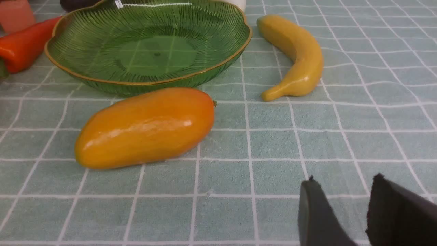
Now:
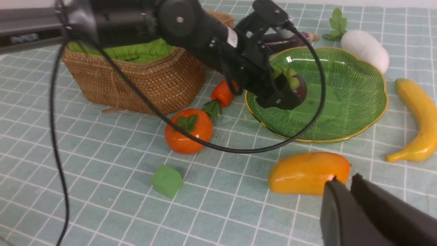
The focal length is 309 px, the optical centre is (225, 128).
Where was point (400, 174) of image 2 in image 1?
[284, 113]
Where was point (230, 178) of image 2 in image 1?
[12, 170]
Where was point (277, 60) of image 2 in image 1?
[103, 5]
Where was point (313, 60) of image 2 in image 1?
[154, 7]
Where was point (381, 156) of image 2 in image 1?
[256, 97]
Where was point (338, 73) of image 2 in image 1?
[189, 23]
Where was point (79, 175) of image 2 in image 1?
out of view
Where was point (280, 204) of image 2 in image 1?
[107, 190]
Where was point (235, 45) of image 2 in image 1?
out of view
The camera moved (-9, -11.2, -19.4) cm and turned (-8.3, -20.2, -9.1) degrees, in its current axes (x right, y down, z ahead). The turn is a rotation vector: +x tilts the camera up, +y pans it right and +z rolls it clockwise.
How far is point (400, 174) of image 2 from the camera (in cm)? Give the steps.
In image 1: (284, 113)
Lens distortion: small
Corrected for the turn = (284, 113) rotated by (8.3, 20.2, 9.1) degrees = (419, 82)
Shift in y = 82 - 174 = -92 px
Pixels from centre = 82 - 128 = -46 px
Depth = (focal length * move down - pixels from centre * move ahead) / shift = (309 * (-11.2) - (-46) * (-19.4)) / (-92) = (-3460.8 - 892.4) / (-92) = -4353.2 / (-92) = 47.3 cm
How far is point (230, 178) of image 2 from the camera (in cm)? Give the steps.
In image 1: (12, 170)
Lens distortion: small
Corrected for the turn = (12, 170) rotated by (8.3, 20.2, 9.1) degrees = (146, 101)
Shift in x = 146 - 230 = -84 px
Pixels from centre = 146 - 225 = -79 px
Depth = (focal length * move right - pixels from centre * move ahead) / shift = (309 * (-9) - (-79) * (-19.4)) / (-84) = (-2781 - 1532.6) / (-84) = -4313.6 / (-84) = 51.4 cm
